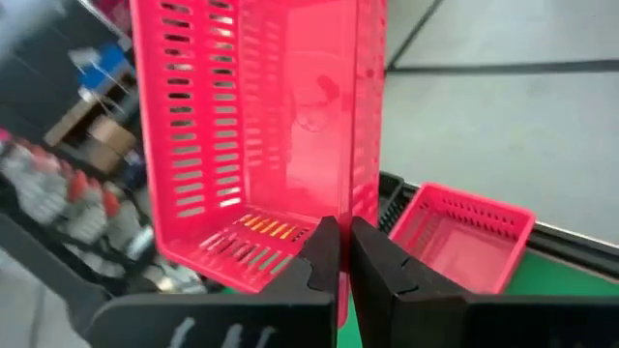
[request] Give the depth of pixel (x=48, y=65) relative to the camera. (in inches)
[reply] approximately 122.6 in
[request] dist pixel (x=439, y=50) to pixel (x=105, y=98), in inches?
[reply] approximately 130.5 in
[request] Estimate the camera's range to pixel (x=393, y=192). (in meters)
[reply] approximately 0.344 m
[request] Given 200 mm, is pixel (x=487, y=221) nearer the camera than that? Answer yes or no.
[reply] no
